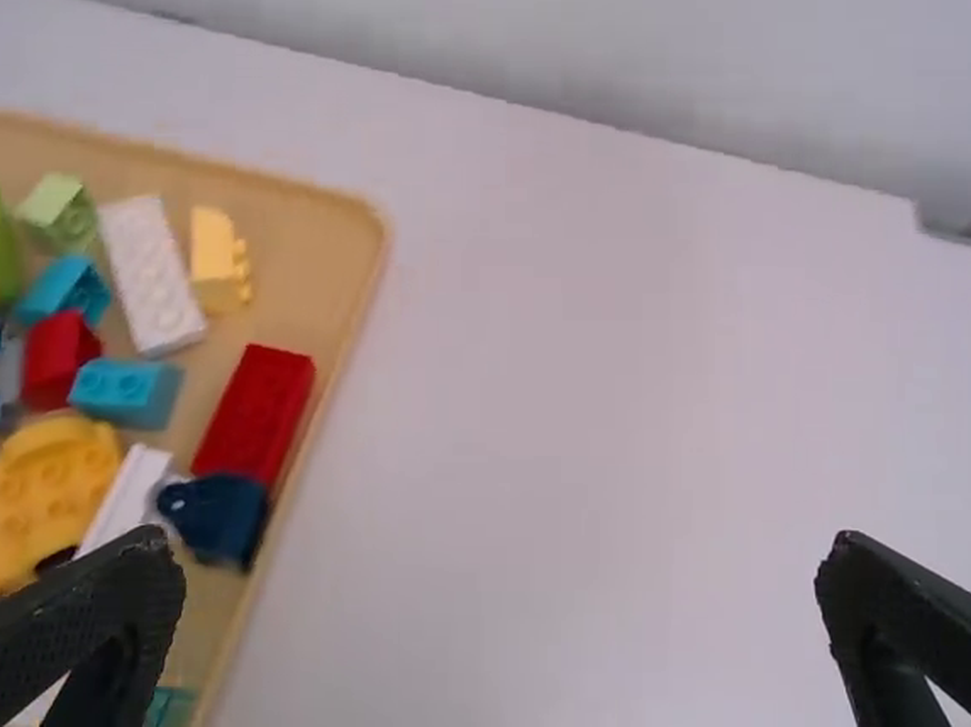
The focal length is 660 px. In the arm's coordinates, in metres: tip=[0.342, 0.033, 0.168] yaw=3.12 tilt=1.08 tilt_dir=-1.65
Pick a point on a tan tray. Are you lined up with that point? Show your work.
Tan tray: at (307, 227)
Going straight down, the gripper lands at: (441, 713)
Offset right in the image ≈ -0.087 m
Offset up in the image ≈ 0.237 m
Image right, in the arm's axes = (cos(yaw), sin(yaw)) = (cos(3.12), sin(3.12)) = (-1.000, 0.022)
Image up, in the arm's axes = (-sin(yaw), cos(yaw)) = (-0.022, -1.000)
Move = offset right * image right + offset up * image up = -0.087 * (-1.000, 0.022) + 0.237 * (-0.022, -1.000) = (0.082, -0.239) m
Goal = tip + move = (0.342, 0.033) + (0.082, -0.239) = (0.424, -0.206) m
Length of the move = sqrt(0.082^2 + (-0.239)^2) = 0.253 m
Lined up (within 0.02 m)? 0.253 >= 0.02, so no
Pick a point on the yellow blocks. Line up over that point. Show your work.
Yellow blocks: at (39, 497)
Going straight down, the gripper lands at: (441, 713)
Offset right in the image ≈ -0.165 m
Offset up in the image ≈ 0.070 m
Image right, in the arm's axes = (cos(yaw), sin(yaw)) = (cos(3.12), sin(3.12)) = (-1.000, 0.022)
Image up, in the arm's axes = (-sin(yaw), cos(yaw)) = (-0.022, -1.000)
Move = offset right * image right + offset up * image up = -0.165 * (-1.000, 0.022) + 0.070 * (-0.022, -1.000) = (0.163, -0.074) m
Goal = tip + move = (0.342, 0.033) + (0.163, -0.074) = (0.505, -0.041) m
Length of the move = sqrt(0.163^2 + (-0.074)^2) = 0.179 m
Lined up before the move (within 0.02 m)? 0.179 >= 0.02, so no
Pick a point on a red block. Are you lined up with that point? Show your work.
Red block: at (258, 409)
Going straight down, the gripper lands at: (441, 713)
Offset right in the image ≈ -0.086 m
Offset up in the image ≈ 0.113 m
Image right, in the arm's axes = (cos(yaw), sin(yaw)) = (cos(3.12), sin(3.12)) = (-1.000, 0.022)
Image up, in the arm's axes = (-sin(yaw), cos(yaw)) = (-0.022, -1.000)
Move = offset right * image right + offset up * image up = -0.086 * (-1.000, 0.022) + 0.113 * (-0.022, -1.000) = (0.084, -0.115) m
Goal = tip + move = (0.342, 0.033) + (0.084, -0.115) = (0.426, -0.082) m
Length of the move = sqrt(0.084^2 + (-0.115)^2) = 0.142 m
Lined up (within 0.02 m)? 0.142 >= 0.02, so no
